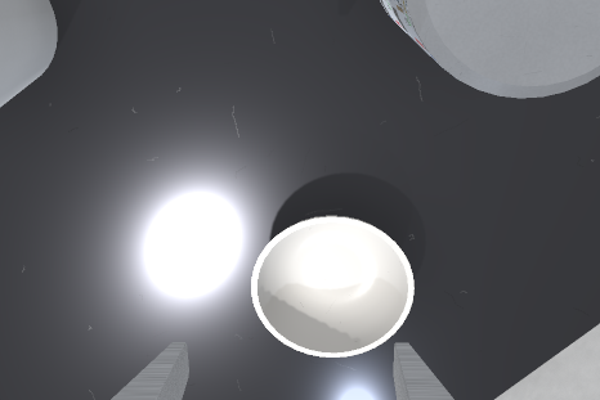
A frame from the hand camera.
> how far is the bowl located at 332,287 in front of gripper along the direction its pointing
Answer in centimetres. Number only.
13.5
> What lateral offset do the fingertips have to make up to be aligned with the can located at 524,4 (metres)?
right 0.057
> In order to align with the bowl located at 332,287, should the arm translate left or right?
right
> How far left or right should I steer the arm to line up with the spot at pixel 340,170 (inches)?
right 0.7
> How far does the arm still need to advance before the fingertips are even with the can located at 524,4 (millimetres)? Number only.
10
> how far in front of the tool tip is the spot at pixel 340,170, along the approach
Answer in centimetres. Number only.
13.7
